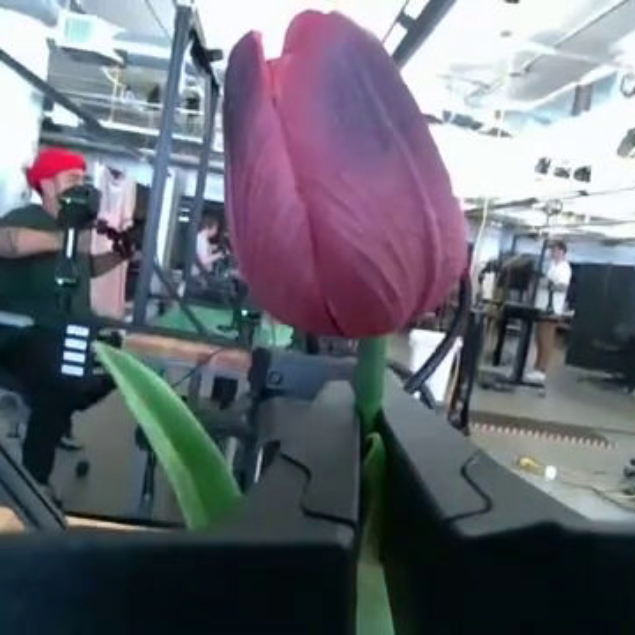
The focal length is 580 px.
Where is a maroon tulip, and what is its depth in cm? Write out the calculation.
Pixel: (348, 226)
Edges: (280, 57), (387, 332)
Apparent span = sqrt((387 - 280)**2 + (332 - 57)**2) = 295 px
Real span ~ 4.4 cm
Distance from the camera = focal length * real span / apparent span = 580 * 4.4 / 295 = 8.7 cm
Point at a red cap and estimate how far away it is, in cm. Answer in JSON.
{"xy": [57, 159], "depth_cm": 216.3}
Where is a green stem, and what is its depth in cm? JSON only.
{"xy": [374, 344], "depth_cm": 9.1}
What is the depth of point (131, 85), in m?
5.058
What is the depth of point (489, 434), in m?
4.380
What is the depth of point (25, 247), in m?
2.039
